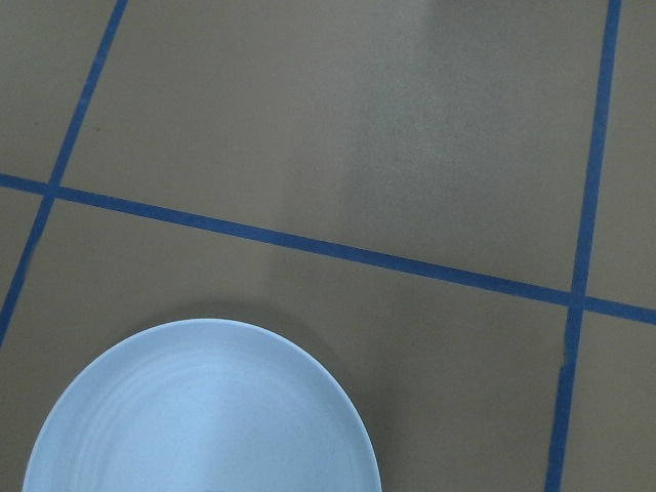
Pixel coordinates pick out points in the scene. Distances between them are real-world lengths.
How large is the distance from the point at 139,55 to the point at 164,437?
30.1 centimetres

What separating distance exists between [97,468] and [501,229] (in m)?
0.326

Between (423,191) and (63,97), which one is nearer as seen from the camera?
(423,191)

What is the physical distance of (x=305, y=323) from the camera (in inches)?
13.37

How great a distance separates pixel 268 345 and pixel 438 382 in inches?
4.68

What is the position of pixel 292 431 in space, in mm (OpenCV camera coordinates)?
(-25, 126, 320)

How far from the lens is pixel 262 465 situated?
0.318 metres

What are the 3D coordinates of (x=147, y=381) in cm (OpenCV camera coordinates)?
(-12.5, 9.5, 32.6)

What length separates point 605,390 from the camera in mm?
317

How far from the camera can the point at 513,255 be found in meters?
0.339

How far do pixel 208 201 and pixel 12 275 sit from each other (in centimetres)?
16.0

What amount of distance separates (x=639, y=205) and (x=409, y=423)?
227 millimetres

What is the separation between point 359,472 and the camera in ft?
0.993

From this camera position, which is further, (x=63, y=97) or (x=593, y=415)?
(x=63, y=97)

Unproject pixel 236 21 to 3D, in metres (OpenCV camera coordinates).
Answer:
(-0.077, -0.186, 0.394)

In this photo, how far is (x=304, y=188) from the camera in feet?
1.181

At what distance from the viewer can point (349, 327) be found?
0.337 m

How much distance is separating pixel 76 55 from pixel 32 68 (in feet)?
0.128

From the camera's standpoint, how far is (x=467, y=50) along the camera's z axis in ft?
1.230

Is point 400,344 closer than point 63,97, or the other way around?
point 400,344

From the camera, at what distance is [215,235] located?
357mm
